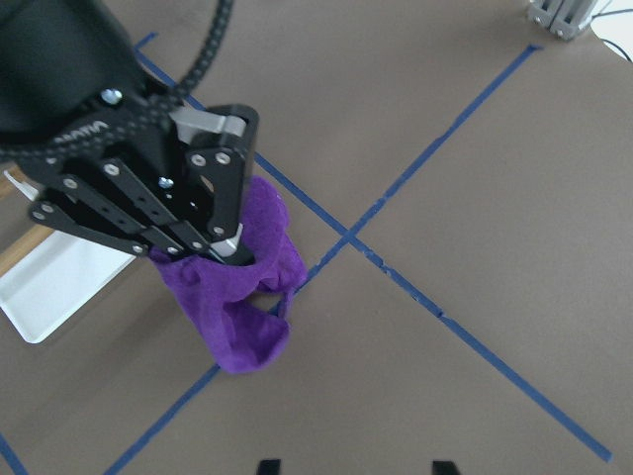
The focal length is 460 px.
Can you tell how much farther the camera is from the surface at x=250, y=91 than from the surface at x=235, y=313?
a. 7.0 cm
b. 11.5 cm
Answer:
b
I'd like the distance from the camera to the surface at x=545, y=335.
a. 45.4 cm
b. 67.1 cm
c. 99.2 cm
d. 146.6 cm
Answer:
a
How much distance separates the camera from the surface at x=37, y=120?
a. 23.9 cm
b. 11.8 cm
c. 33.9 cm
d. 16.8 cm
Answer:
d
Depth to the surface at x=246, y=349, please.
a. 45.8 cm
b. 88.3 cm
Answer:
a
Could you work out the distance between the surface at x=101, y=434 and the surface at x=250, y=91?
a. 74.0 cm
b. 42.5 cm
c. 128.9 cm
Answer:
b
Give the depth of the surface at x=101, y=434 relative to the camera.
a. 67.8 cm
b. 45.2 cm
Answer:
b
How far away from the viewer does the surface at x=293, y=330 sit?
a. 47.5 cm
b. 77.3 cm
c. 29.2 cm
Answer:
a
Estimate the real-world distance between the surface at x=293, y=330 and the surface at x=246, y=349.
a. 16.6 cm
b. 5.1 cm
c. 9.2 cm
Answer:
b
